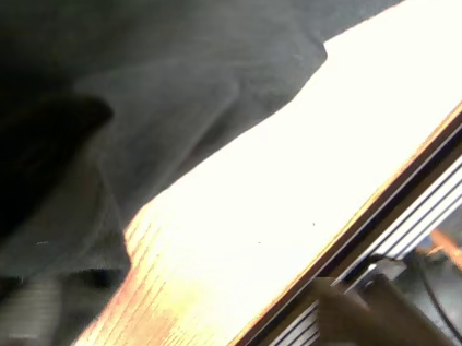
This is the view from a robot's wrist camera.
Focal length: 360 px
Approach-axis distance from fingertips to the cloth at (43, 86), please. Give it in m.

about 0.035 meters

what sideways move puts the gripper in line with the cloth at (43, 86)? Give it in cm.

left: 4.1 centimeters

